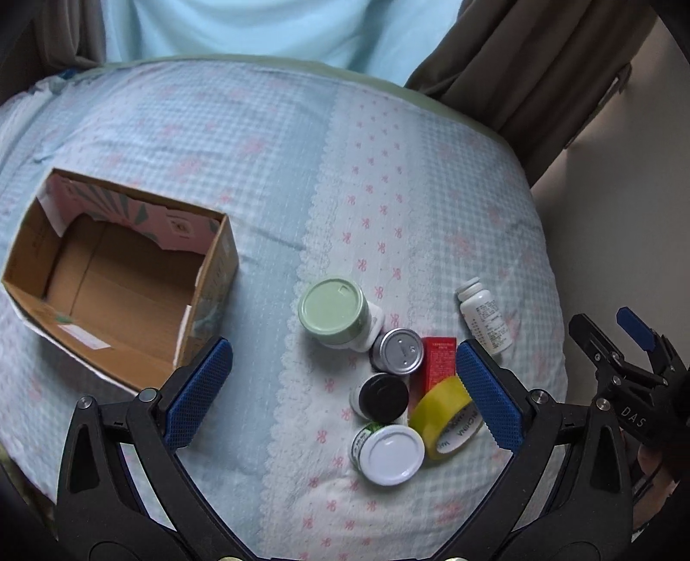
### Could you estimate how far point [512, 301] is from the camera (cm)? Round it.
Approximately 40 centimetres

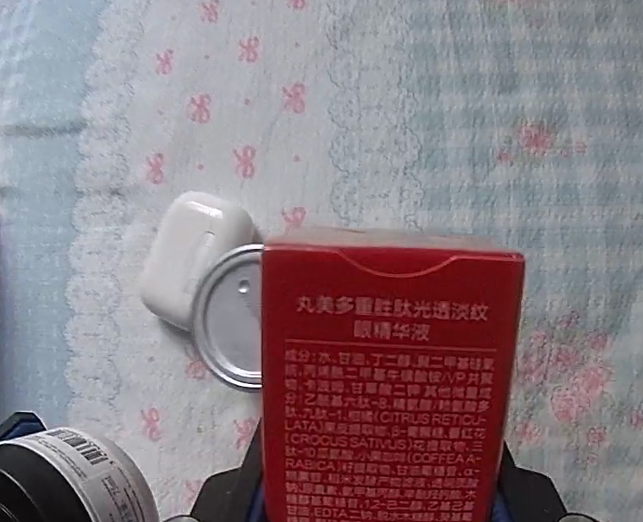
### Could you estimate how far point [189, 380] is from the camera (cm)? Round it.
Approximately 22 centimetres

